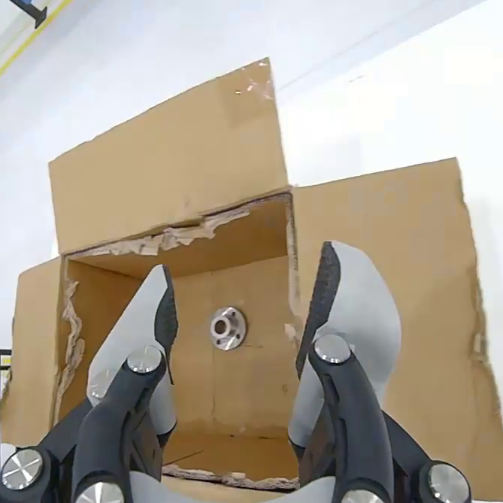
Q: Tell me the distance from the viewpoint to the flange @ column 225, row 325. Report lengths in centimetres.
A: 47.6 cm
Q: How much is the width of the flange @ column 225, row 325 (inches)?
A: 2.0 in
